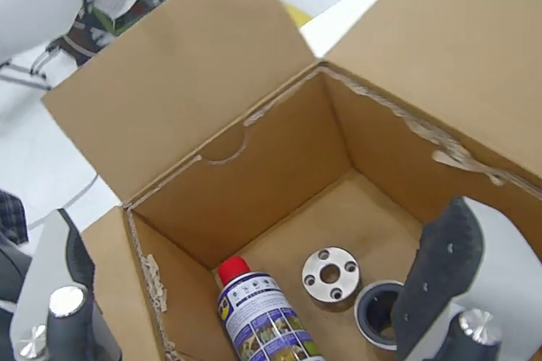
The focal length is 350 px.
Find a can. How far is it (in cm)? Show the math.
Location: (275, 340)
Edges: (233, 349), (299, 316)
Apparent size = √((299 - 233)² + (349 - 316)²) = 74 px
Real size ≈ 6.3 cm
Depth = focal length × real size / apparent size = 350 × 6.3 / 74 = 29.8 cm
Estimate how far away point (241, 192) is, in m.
0.368
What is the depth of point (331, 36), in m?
0.597
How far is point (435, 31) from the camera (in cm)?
24.8
